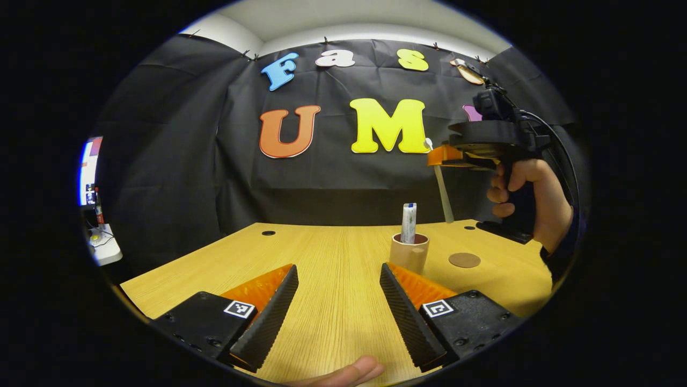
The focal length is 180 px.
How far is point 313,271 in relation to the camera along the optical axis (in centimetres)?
33.2

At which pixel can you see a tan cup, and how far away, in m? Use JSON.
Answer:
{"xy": [409, 252], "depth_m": 0.275}

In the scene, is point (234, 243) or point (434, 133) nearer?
point (234, 243)

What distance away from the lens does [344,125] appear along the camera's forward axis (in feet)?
2.207

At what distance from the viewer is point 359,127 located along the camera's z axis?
0.659 m

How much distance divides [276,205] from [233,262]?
1.329 feet

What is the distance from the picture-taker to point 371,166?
66.9 centimetres

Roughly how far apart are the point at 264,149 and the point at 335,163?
337mm

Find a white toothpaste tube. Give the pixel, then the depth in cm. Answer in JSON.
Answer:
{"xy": [409, 222], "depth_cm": 30.9}

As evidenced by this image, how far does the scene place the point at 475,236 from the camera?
0.461 m

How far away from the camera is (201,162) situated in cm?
56.5

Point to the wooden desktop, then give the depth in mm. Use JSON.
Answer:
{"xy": [322, 258], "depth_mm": 398}

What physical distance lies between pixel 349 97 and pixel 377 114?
15.7 cm

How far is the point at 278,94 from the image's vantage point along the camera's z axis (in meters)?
0.681

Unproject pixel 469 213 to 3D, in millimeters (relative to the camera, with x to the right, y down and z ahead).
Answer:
(604, 83, 644)

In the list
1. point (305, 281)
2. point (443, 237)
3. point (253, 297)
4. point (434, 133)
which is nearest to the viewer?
point (253, 297)

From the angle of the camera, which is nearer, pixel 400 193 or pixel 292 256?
pixel 292 256

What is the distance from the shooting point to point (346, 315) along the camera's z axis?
0.197m

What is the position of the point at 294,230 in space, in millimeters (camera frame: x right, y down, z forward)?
(-178, 140, 621)

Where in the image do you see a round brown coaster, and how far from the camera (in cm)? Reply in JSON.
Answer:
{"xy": [464, 260], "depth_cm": 32.0}

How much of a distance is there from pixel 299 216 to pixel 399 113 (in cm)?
66.7

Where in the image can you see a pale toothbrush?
(443, 199)
